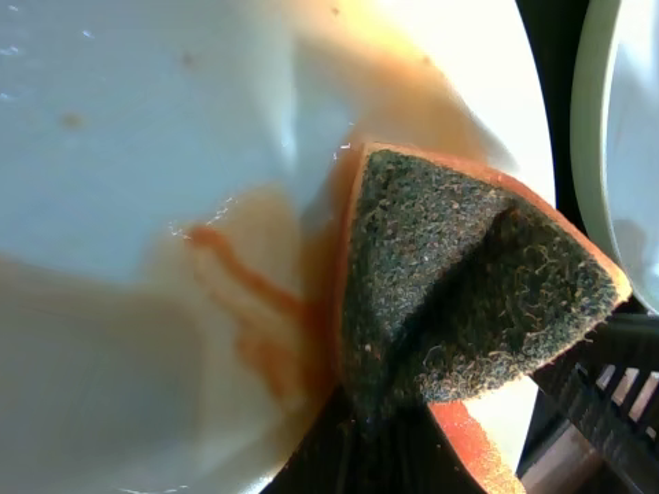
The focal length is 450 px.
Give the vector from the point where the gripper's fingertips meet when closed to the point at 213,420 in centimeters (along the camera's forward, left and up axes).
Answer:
(-0.1, 3.2, -0.2)

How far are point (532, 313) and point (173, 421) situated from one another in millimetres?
73

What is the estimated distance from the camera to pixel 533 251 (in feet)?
0.269

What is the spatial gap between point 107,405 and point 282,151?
0.055 m

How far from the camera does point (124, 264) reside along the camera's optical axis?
77 mm

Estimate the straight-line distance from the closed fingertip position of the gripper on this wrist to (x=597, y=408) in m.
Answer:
0.061

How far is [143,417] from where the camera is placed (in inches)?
3.42

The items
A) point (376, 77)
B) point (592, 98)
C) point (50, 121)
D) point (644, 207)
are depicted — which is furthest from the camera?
point (644, 207)

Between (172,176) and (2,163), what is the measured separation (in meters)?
0.022

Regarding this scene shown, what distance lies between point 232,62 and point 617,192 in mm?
136

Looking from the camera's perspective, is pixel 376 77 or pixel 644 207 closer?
pixel 376 77

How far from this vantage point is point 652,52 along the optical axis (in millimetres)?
134

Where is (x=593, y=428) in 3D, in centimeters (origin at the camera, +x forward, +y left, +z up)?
(10.7, -6.8, -4.7)

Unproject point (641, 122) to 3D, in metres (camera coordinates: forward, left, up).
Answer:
(0.142, -0.107, 0.043)

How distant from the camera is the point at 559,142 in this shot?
0.130 m

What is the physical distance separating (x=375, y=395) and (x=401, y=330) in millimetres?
13

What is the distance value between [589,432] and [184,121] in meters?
0.119

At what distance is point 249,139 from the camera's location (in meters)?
0.081

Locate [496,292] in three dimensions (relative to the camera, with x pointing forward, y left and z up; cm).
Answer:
(8.2, -3.2, -0.9)

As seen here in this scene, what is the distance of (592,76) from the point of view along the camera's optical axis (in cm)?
11.7

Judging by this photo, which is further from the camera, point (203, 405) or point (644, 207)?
point (644, 207)

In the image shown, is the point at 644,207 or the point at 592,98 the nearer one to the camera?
the point at 592,98

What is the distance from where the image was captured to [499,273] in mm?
83

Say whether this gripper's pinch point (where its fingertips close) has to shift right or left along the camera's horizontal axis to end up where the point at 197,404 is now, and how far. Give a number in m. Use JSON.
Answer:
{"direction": "left", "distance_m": 0.034}

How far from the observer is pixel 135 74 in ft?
0.230

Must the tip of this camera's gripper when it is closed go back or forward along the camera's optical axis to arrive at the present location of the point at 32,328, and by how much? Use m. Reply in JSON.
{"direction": "back", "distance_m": 0.021}

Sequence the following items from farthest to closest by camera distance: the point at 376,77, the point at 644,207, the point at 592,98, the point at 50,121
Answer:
1. the point at 644,207
2. the point at 592,98
3. the point at 376,77
4. the point at 50,121
